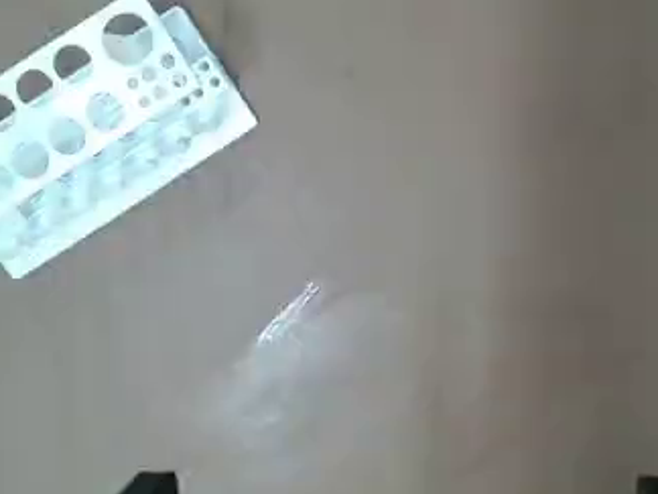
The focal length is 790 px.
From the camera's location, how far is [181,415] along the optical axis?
0.641 meters

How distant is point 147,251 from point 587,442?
1.219ft

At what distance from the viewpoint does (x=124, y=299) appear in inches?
24.76

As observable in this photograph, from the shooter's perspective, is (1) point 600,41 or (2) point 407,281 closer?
(1) point 600,41

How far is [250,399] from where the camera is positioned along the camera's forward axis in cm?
63.2

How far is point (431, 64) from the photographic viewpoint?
1.862 feet

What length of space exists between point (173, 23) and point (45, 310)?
0.782ft

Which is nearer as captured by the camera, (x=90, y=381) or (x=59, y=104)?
(x=59, y=104)

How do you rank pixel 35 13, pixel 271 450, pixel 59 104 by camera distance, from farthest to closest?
pixel 271 450 → pixel 35 13 → pixel 59 104

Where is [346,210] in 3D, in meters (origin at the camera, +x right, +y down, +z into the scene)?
(0.014, -0.027, 0.595)

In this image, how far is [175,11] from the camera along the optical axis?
0.577m

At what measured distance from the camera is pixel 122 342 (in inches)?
25.02

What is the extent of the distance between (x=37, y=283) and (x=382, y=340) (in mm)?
264

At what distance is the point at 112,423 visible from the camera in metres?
0.649

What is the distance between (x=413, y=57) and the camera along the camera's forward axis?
22.37 inches

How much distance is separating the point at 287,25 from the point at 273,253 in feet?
0.549

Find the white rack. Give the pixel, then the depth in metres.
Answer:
(43,151), 0.517 metres

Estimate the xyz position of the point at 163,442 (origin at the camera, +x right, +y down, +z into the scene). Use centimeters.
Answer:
(-12.7, 15.3, 64.7)
